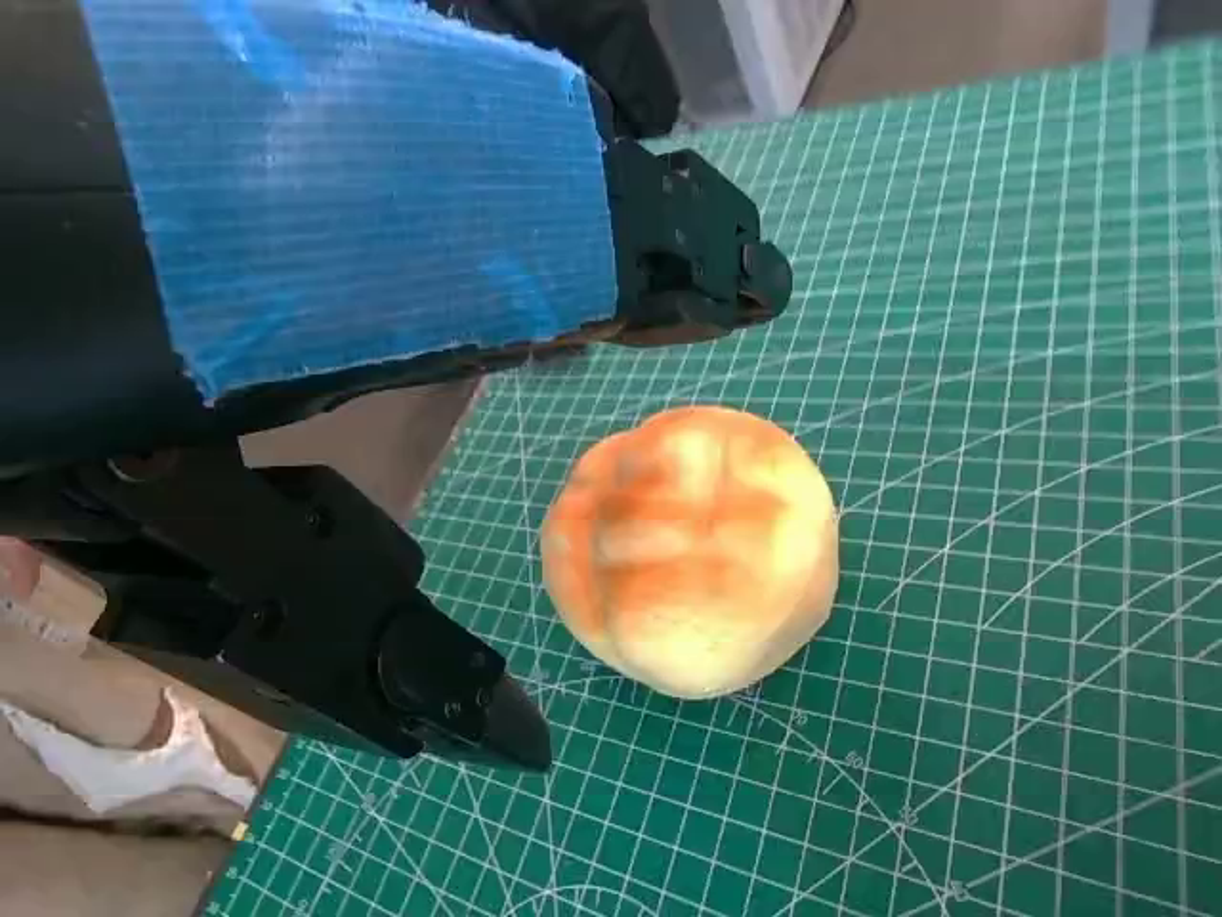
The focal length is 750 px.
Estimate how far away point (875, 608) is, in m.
0.19
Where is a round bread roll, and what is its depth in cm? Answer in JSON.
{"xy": [692, 549], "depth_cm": 16.9}
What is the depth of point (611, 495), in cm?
18.6
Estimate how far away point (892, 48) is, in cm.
161.0
